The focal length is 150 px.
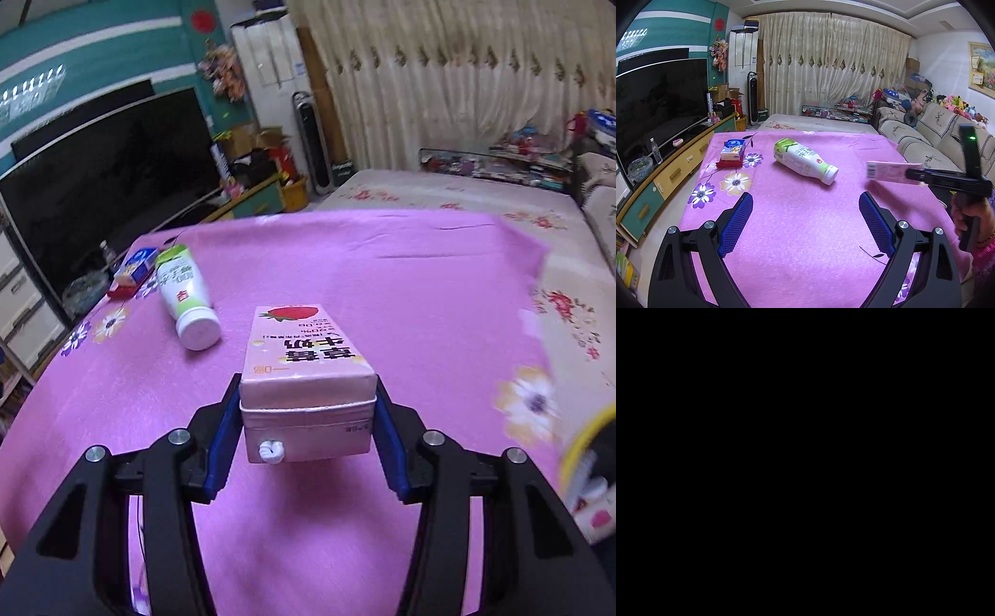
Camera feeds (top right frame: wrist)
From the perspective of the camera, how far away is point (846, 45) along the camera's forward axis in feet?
6.727

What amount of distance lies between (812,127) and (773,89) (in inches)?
51.28

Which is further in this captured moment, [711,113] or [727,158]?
[711,113]

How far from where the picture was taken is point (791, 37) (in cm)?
205.7

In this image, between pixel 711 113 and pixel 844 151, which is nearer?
pixel 844 151

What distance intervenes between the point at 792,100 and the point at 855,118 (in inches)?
49.86

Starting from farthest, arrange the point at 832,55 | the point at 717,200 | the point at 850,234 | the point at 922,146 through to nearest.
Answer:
the point at 832,55 > the point at 922,146 > the point at 717,200 > the point at 850,234

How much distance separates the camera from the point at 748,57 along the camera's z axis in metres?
1.942

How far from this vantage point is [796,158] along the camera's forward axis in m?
0.294

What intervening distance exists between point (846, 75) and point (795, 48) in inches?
43.86

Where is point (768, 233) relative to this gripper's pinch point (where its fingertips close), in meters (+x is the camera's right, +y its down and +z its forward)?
(-0.055, 0.081, 0.065)

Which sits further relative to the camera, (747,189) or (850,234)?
(747,189)

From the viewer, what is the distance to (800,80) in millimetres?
2561

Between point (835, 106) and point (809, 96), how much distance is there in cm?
55.1

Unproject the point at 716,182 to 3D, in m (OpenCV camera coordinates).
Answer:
(-0.190, 0.056, 0.271)

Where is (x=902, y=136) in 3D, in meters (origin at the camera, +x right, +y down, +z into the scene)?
(1.142, -0.224, 1.404)

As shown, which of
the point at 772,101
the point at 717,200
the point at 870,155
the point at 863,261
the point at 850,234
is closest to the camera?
the point at 863,261

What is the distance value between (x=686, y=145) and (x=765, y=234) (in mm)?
1444

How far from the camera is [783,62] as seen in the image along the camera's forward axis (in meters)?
2.341

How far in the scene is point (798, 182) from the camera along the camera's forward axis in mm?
297

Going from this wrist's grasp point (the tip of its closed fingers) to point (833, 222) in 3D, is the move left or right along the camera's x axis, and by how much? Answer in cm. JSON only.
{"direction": "right", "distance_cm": 4.8}

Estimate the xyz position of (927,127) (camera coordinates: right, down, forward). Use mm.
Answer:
(1738, -414, 1480)

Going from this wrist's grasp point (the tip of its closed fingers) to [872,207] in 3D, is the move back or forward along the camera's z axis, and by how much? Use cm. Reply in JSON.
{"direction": "back", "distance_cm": 4.4}

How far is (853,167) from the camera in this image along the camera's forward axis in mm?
354

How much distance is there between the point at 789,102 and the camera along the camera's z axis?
2753 mm

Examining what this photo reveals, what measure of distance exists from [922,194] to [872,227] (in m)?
0.324

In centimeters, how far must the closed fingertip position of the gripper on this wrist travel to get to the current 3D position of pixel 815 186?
16.3
